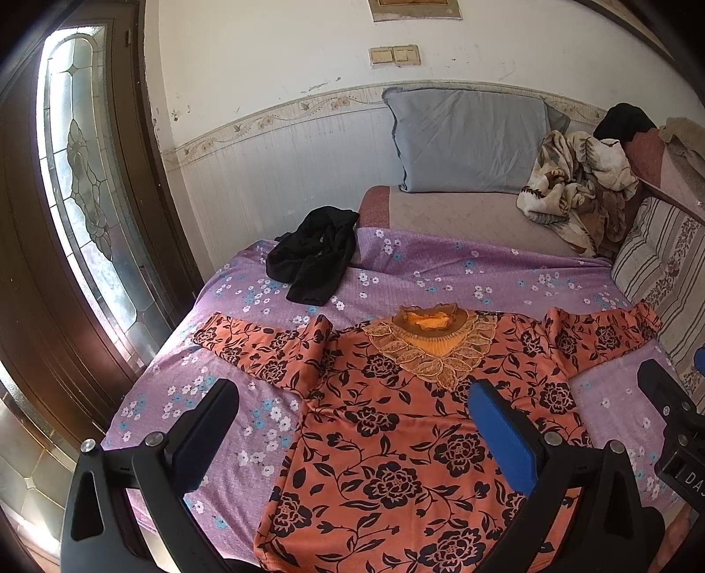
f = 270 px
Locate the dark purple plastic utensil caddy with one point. This photo doesn't show any dark purple plastic utensil caddy.
